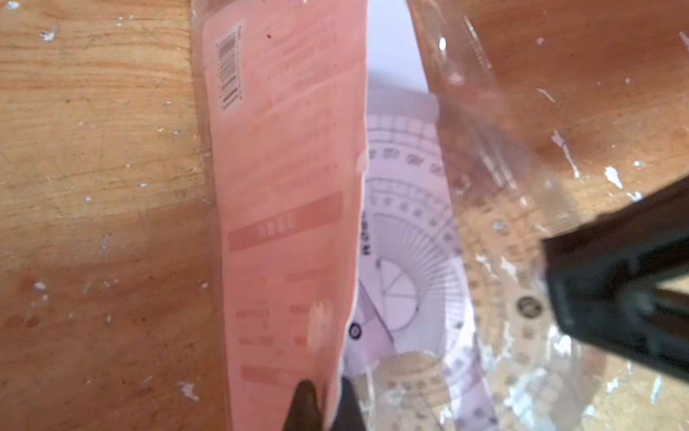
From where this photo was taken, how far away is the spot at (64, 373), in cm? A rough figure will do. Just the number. 14
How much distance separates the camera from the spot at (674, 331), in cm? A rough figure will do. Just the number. 9
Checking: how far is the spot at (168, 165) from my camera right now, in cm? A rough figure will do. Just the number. 15
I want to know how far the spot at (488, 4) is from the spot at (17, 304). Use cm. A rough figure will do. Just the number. 22
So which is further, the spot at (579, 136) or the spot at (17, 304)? spot at (579, 136)
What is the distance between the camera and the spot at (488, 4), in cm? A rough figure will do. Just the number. 20
